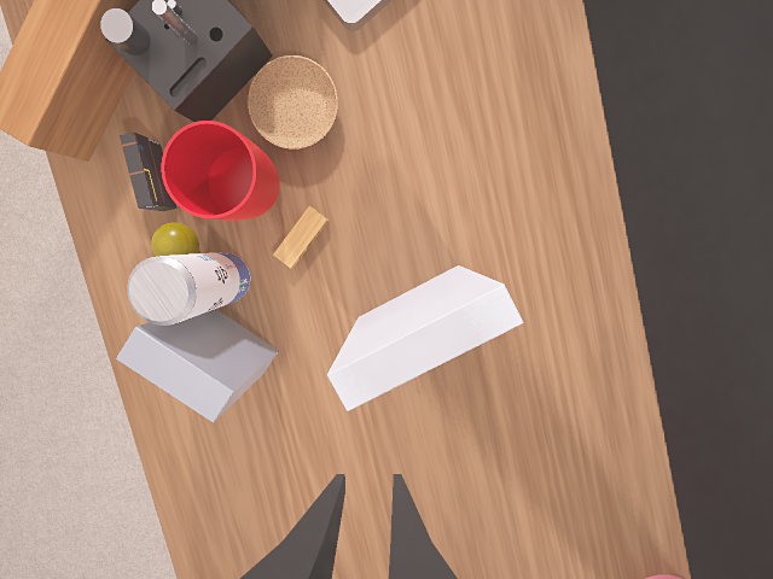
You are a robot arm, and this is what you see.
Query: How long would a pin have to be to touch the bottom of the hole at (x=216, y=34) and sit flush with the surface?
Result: ~1.0cm
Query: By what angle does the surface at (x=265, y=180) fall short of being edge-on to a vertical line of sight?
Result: ~1 deg
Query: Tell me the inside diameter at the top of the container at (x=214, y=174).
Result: ~7.4cm
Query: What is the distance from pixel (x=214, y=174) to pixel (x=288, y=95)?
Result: ~10.7cm
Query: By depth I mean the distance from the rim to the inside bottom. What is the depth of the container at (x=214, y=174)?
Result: ~8.0cm
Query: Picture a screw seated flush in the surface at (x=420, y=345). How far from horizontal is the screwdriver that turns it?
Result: ~90 deg
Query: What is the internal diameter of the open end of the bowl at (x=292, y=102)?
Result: ~8.3cm
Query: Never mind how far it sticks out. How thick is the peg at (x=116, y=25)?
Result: ~2.6cm
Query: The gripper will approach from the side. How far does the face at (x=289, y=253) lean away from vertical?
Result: ~89 deg
